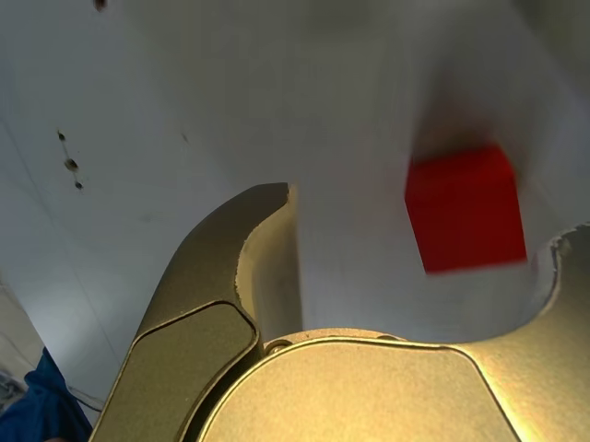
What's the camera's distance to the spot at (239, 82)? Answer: ~19.0 cm
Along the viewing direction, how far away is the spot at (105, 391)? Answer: ~43.7 cm
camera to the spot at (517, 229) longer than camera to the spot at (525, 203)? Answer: no
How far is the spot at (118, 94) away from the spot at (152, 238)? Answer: ~10.5 cm
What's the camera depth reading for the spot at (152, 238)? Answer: ~27.2 cm
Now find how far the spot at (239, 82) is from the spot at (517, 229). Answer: ~14.9 cm
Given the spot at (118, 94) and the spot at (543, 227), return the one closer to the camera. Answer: the spot at (543, 227)
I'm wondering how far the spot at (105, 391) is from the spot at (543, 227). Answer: ~48.5 cm
